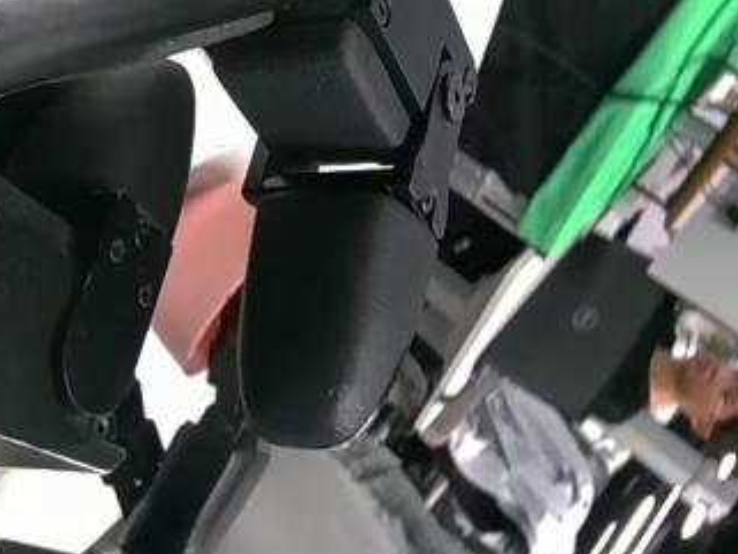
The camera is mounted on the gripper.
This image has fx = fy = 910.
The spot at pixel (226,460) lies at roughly 0.454 meters from the camera.
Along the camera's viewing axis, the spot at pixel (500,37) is 1.104 meters out.
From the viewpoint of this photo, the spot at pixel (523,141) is 1.188 meters away.
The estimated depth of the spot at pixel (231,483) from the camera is 0.465 meters.
